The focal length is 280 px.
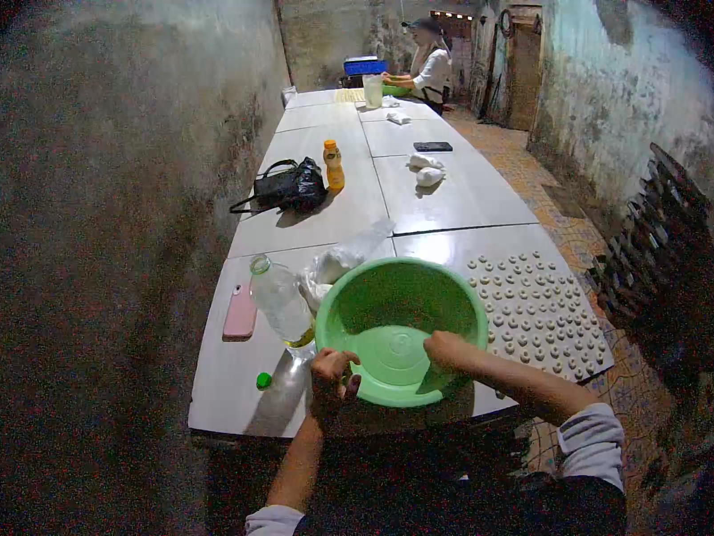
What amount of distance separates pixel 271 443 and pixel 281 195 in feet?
2.348

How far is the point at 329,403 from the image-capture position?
1.222 ft

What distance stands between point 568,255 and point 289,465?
2.407 metres

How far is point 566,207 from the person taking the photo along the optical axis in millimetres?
2116

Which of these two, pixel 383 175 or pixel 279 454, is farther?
pixel 383 175

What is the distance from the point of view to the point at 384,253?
0.687 meters

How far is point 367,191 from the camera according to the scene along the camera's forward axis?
0.882 metres

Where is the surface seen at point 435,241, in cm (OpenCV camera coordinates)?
(21.1, -7.1, 72.0)

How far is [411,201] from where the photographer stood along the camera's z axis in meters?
0.830

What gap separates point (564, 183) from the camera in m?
2.229

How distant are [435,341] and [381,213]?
1.555 ft

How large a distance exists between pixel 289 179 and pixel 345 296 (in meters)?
0.536

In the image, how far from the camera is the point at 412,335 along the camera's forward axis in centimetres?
56.0

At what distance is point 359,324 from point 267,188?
25.00 inches

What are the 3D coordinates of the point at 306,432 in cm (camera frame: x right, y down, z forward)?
(-7.9, 26.1, 37.3)

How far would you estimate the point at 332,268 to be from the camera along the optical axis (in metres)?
0.622

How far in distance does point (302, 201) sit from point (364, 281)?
1.358ft

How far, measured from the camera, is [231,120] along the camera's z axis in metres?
1.536

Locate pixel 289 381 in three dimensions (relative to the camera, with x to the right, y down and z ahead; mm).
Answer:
(-134, 225, 504)
